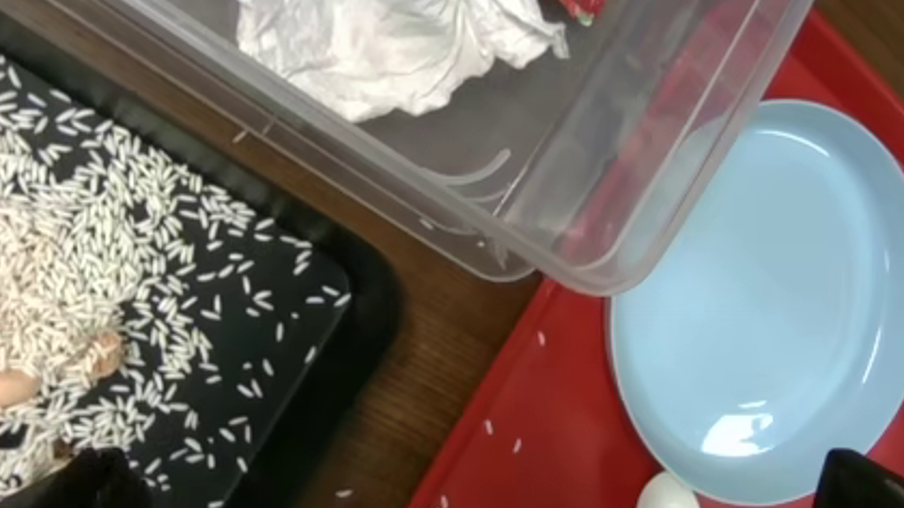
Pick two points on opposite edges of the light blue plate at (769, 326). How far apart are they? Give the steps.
Actual size ≈ 18.4 cm
Edge pixels: (669, 470), (898, 169)
Size in the image = √((898 − 669)² + (470 − 169)²) = 378 px
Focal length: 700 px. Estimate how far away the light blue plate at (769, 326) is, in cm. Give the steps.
Depth = focal length × actual size ÷ size in the image = 700 × 18.4 ÷ 378 = 34.1 cm
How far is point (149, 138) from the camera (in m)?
0.238
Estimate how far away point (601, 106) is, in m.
0.290
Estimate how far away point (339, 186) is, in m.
0.262
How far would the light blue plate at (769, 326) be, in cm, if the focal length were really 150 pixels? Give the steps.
Depth = focal length × actual size ÷ size in the image = 150 × 18.4 ÷ 378 = 7.3 cm
